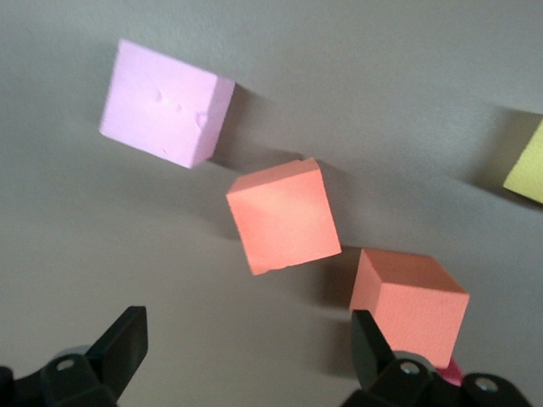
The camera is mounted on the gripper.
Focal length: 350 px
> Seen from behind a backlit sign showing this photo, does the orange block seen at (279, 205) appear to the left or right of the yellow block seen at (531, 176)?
right
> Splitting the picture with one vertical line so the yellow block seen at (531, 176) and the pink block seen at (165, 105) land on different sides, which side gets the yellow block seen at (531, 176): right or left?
right
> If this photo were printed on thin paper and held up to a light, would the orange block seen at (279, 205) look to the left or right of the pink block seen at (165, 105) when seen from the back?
left
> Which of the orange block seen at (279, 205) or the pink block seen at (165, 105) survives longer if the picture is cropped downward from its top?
the orange block
